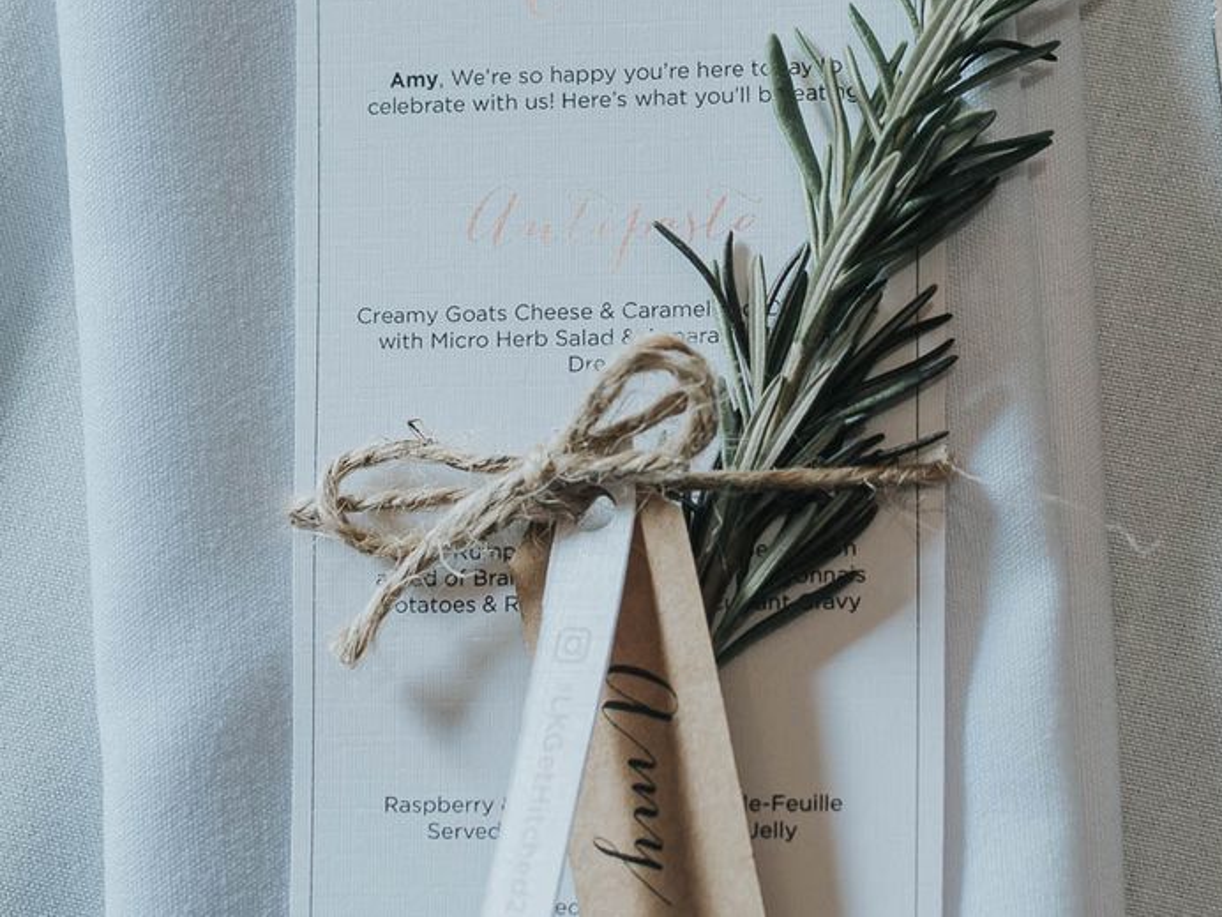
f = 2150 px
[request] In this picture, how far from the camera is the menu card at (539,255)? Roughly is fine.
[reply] 338mm.
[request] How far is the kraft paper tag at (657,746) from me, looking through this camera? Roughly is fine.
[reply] 318mm.
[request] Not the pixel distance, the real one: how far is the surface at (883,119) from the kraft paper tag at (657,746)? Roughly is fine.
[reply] 100mm.
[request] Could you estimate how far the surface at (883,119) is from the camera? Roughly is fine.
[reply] 327mm.
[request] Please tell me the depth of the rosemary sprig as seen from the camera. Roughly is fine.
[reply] 325mm.
